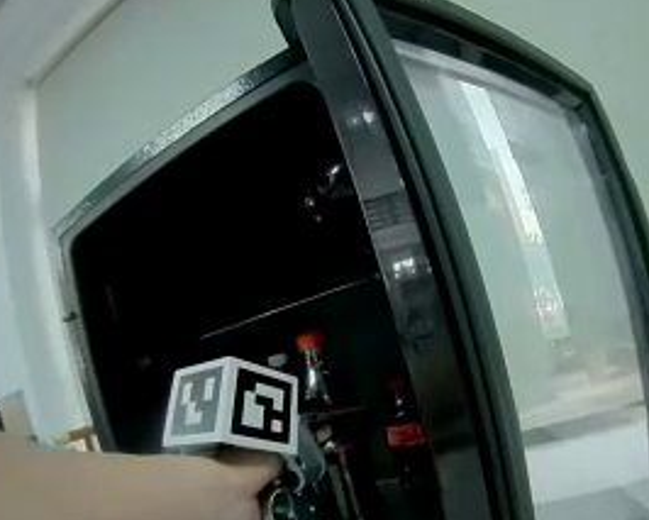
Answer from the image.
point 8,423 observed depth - 1.15 m
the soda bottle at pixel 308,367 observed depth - 0.37 m
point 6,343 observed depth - 1.26 m
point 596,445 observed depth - 0.29 m
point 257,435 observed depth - 0.23 m
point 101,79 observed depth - 1.46 m
